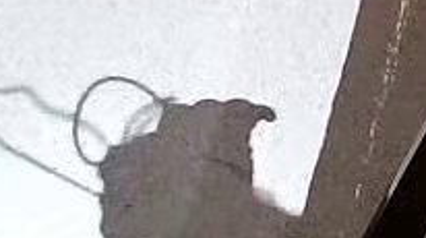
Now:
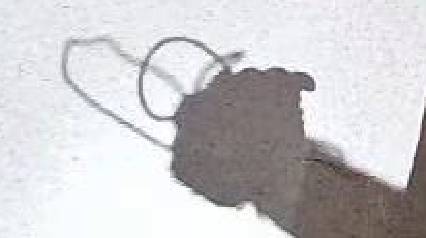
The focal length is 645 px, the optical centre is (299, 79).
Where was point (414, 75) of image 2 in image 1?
[322, 79]
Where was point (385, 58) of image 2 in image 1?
[293, 61]
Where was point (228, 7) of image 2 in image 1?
out of view
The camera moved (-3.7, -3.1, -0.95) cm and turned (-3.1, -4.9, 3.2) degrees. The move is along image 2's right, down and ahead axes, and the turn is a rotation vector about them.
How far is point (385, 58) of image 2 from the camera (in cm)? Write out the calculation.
Same point in image 1: (293, 61)
Lens distortion: small
Corrected for the turn = (293, 61) rotated by (3.1, 4.9, -3.2) degrees = (346, 25)
Parallax in x = 346 - 385 = -39 px
Pixels from centre = 346 - 299 = 47 px
Depth = (focal length · move right - pixels from centre · move ahead) / parallax = (645 · (-3.7) - 47 · (-0.95)) / (-39) = (-2386.5 - (-44.65)) / (-39) = -2341.85 / (-39) = 60.0 cm
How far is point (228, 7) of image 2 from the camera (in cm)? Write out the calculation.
Same point in image 1: out of view, so can't triangulate
Depth by eye ≈ 58.7 cm
